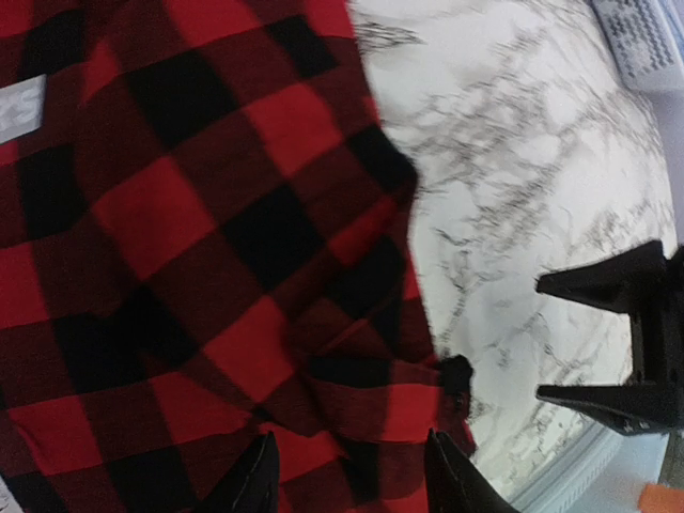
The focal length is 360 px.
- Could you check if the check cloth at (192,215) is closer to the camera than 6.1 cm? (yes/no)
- No.
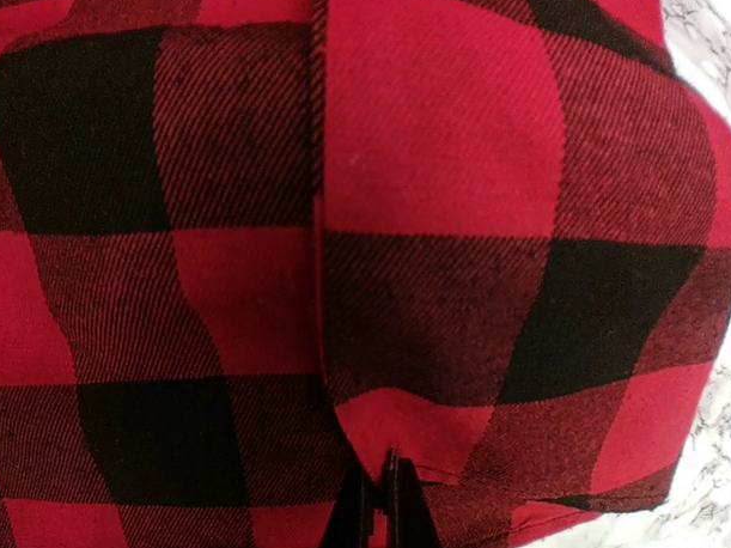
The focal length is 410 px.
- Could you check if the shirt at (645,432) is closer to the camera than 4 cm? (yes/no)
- No.
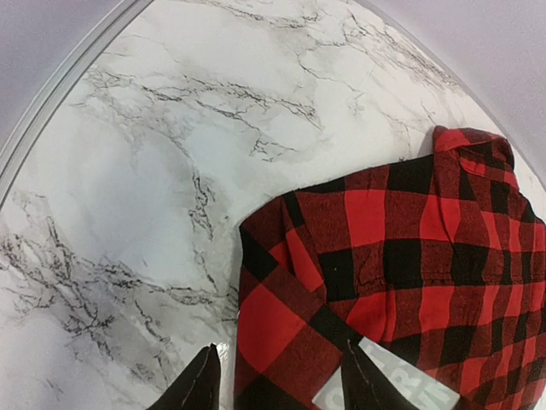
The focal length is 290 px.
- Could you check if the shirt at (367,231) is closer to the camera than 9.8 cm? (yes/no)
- No.
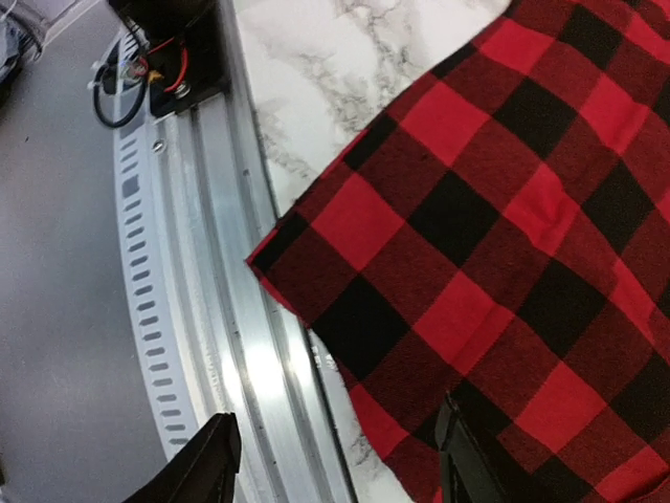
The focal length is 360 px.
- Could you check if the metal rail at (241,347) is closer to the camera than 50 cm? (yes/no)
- Yes.
